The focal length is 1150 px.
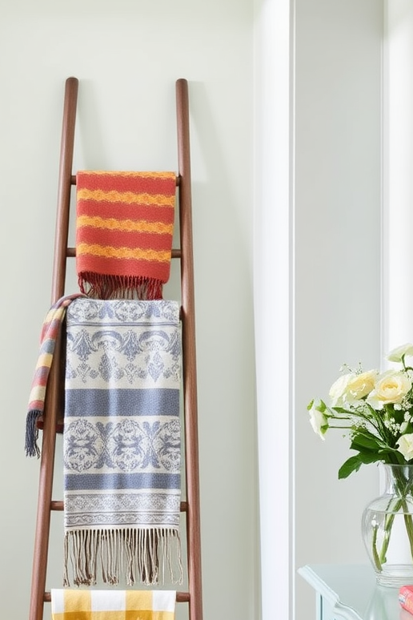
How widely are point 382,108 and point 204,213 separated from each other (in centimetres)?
93

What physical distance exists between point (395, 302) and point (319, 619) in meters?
0.91

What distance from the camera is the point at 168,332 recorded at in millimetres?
3649

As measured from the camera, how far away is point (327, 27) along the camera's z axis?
10.2 feet

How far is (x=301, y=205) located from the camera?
3.10 meters

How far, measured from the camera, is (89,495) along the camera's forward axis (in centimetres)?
360

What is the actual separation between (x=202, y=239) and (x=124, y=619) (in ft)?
4.15

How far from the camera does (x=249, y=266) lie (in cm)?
389

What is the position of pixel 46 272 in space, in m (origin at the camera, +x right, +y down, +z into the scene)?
(-0.54, -0.12, 3.87)

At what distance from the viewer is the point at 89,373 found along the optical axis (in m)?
3.62

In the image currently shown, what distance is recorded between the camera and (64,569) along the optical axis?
372 cm

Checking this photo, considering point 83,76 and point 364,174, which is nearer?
point 364,174

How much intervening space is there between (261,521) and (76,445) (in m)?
0.64

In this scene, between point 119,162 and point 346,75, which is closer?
point 346,75

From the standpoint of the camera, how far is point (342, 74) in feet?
10.2

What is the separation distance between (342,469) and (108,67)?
2.02m

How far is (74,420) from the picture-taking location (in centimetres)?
360

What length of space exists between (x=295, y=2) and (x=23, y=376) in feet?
5.00

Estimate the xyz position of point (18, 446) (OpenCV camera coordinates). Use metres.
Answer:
(-0.63, 0.45, 3.82)

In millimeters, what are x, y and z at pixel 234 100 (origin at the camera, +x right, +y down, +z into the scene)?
(93, -704, 3902)

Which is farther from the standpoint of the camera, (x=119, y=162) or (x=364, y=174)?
(x=119, y=162)
